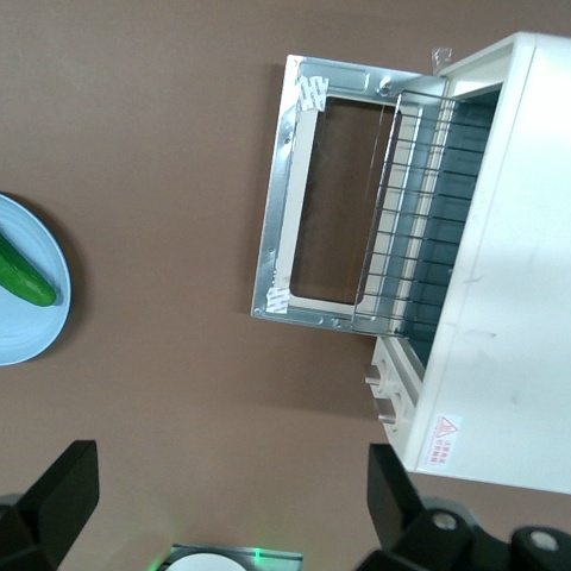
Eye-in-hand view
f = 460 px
Project the fingertip-to-toaster oven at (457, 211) vector onto the approach axis: how long is it? A rough figure will do. -> 357 millimeters
Which vertical adjustment, up or down in the camera picture, aims the jaws straight at the toaster oven? -> up
sideways offset the toaster oven vs gripper
A rough figure will do. -> right 211 millimeters
